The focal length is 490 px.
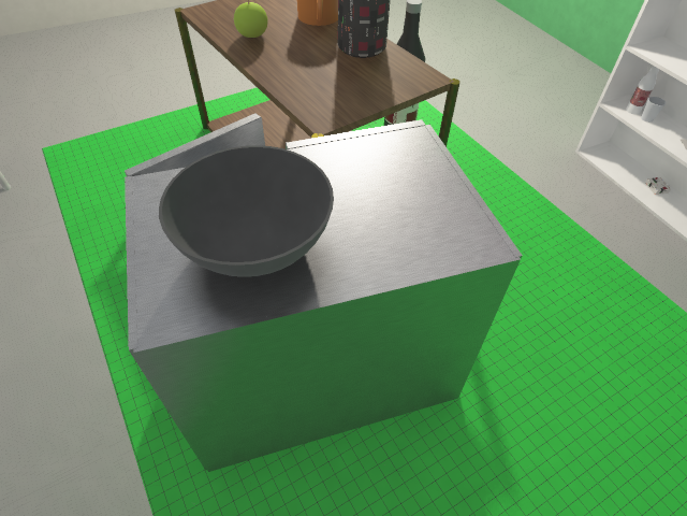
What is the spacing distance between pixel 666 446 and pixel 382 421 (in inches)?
16.00

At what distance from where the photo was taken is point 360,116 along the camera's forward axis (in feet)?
2.440

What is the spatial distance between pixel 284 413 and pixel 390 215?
0.905ft

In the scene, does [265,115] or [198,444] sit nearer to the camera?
[198,444]

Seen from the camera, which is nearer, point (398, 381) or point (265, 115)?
point (398, 381)

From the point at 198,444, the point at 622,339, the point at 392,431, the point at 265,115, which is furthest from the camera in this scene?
the point at 265,115

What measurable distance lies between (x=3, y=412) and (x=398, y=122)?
1.504 m

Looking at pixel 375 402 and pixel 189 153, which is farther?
pixel 375 402

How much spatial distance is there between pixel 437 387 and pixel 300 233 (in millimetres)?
329

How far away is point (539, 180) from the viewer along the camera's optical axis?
230.5cm

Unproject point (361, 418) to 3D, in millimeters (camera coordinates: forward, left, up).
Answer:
(690, -25, -226)

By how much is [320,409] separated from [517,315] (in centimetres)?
40.7

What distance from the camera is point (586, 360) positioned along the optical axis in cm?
78.9

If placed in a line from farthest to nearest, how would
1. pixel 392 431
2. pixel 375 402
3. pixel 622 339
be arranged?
pixel 622 339 → pixel 392 431 → pixel 375 402

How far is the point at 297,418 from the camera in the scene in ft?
2.053

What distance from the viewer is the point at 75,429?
151.6 cm

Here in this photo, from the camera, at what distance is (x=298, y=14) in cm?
94.5

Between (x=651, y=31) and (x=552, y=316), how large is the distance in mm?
1816

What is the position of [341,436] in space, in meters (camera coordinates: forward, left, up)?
(0.705, 0.002, -0.257)

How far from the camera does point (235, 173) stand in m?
0.522

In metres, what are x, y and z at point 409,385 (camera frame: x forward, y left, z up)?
(0.652, -0.088, -0.170)

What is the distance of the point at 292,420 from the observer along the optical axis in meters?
0.626

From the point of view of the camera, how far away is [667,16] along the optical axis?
2002 mm
